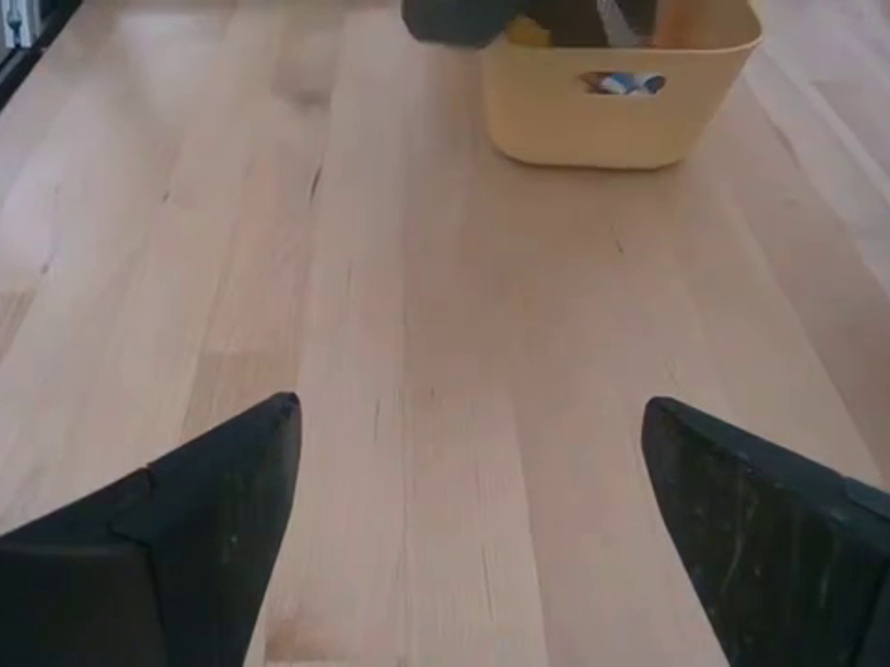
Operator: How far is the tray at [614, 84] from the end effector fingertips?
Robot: It's 26.1 centimetres.
